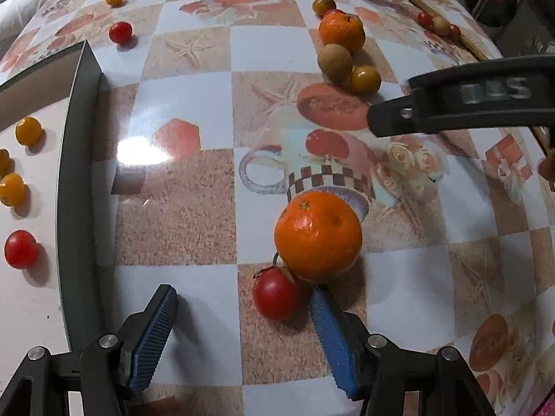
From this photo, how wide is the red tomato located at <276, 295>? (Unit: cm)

about 2.4 centimetres

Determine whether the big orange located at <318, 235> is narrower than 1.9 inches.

yes

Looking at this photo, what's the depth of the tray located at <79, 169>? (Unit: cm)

about 12.2 centimetres

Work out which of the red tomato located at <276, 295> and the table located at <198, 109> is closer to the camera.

the red tomato

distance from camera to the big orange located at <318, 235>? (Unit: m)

about 0.097 metres

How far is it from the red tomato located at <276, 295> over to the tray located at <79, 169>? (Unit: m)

about 0.121 metres

